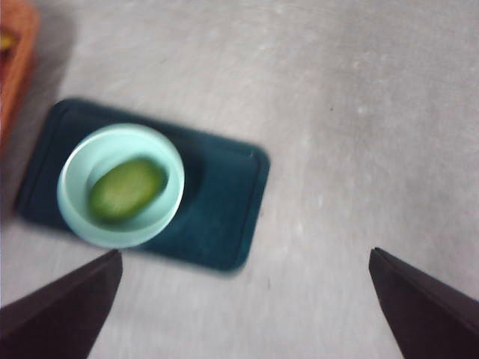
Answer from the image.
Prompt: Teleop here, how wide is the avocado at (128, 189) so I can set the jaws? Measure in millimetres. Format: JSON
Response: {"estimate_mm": 50}

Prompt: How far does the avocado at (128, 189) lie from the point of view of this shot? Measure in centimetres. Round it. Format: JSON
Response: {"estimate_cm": 35}

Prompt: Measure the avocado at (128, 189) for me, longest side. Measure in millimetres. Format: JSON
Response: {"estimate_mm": 82}

